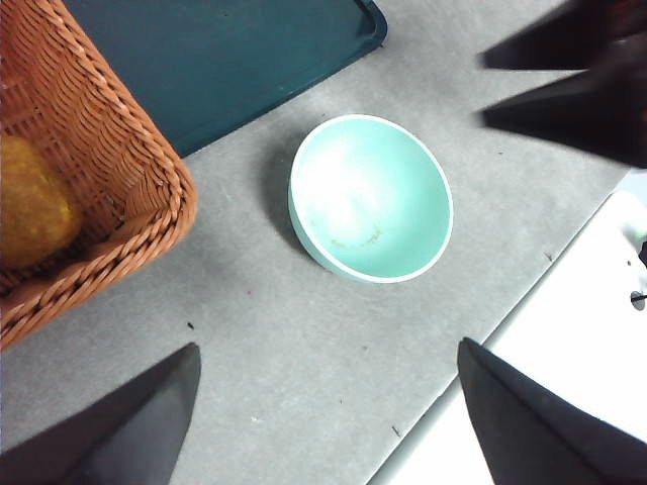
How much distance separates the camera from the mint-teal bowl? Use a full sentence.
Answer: The mint-teal bowl sits 37.3 cm from the camera.
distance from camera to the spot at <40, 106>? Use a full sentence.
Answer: The spot at <40, 106> lies at roughly 28.7 cm from the camera.
